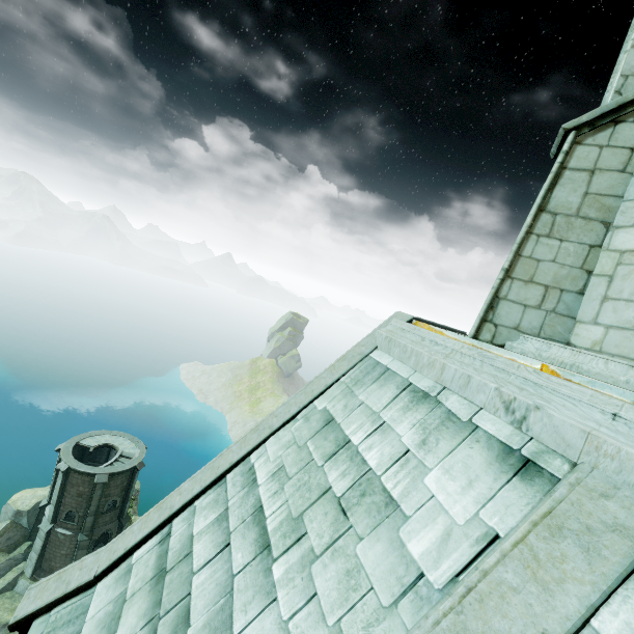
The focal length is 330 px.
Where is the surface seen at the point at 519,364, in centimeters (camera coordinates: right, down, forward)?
(218, 52, 361)

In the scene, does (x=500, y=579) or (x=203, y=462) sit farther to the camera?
(x=203, y=462)

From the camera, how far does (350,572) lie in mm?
3023

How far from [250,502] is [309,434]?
119 centimetres

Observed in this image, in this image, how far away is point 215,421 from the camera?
76.8 m

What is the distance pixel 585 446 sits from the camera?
265cm

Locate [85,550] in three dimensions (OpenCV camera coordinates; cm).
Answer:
(-1986, 2004, 2853)

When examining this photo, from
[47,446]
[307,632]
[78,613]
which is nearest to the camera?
[307,632]

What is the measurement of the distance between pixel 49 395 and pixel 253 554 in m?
90.0

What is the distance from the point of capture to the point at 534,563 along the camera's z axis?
2.31m

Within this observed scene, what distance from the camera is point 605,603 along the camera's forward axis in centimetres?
201

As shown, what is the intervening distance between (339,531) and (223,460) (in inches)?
113

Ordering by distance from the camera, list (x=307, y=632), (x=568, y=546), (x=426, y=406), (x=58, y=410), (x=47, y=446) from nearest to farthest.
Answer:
(x=568, y=546) < (x=307, y=632) < (x=426, y=406) < (x=47, y=446) < (x=58, y=410)

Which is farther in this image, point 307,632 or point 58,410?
point 58,410

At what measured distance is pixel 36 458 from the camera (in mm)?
57128

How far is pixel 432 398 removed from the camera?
13.5 ft

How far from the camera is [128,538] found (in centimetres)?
536

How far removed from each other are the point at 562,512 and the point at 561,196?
4.54m

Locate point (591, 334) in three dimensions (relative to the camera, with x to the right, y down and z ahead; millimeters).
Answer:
(3811, 247, 4653)

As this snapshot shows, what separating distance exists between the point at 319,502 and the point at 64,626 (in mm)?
4161

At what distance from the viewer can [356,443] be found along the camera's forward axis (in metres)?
4.25

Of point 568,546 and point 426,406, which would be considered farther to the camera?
point 426,406

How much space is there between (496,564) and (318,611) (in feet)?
5.16
